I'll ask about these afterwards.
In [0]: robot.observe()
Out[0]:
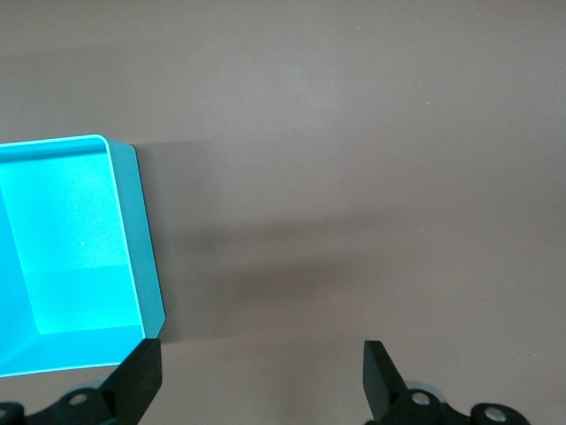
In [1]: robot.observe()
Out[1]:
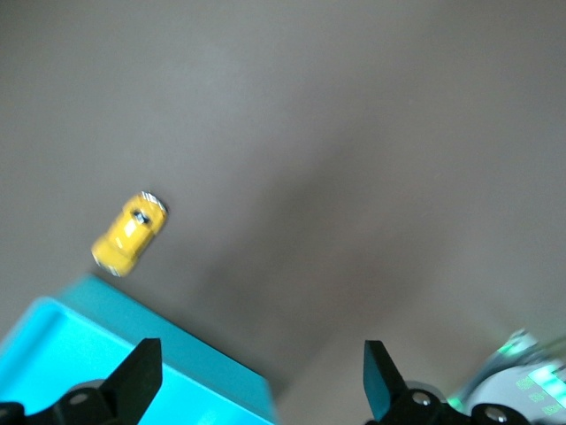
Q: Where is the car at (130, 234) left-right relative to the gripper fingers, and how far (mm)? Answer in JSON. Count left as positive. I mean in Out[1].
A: {"left_mm": 152}
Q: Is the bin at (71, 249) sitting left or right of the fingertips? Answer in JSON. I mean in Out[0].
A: {"answer": "left"}
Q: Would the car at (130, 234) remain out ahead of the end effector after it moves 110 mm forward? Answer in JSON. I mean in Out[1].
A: {"answer": true}
